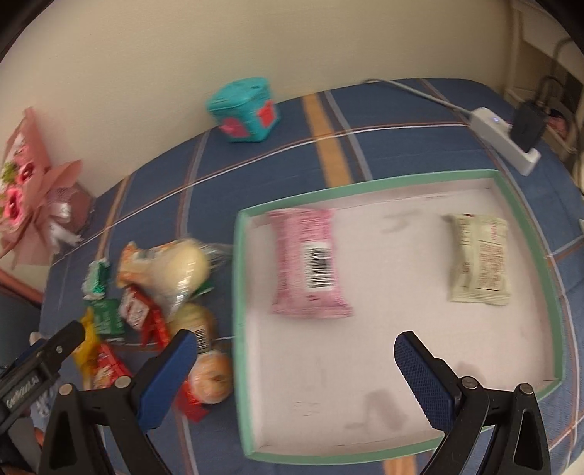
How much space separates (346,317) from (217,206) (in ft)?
0.660

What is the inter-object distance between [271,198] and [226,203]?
0.060 meters

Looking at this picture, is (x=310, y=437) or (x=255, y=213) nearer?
(x=310, y=437)

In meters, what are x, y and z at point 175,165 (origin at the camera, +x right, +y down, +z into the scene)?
(-0.209, -0.135, 0.380)

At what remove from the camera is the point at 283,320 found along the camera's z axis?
0.198m

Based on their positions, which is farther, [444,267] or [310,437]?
[444,267]

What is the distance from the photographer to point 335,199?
0.225 m

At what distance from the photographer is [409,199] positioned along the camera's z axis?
221 millimetres

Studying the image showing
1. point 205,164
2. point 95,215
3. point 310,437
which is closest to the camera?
point 310,437

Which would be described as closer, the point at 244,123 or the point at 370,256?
the point at 370,256

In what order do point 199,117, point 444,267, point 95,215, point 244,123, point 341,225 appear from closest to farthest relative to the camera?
point 444,267
point 341,225
point 244,123
point 199,117
point 95,215

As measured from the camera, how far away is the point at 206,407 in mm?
175

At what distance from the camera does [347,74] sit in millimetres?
349

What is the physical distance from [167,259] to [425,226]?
10.03 inches

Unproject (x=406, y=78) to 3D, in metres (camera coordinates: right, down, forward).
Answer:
(0.218, -0.316, 0.346)

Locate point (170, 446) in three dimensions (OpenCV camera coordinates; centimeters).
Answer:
(-13.4, 22.1, 15.5)

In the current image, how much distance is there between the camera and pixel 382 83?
348 millimetres

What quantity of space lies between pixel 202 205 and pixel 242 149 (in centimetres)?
10.6

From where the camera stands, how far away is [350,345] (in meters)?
0.173

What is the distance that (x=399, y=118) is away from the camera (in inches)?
11.24

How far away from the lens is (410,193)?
21.8cm

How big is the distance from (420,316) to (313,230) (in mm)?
115

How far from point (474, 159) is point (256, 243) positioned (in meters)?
0.289
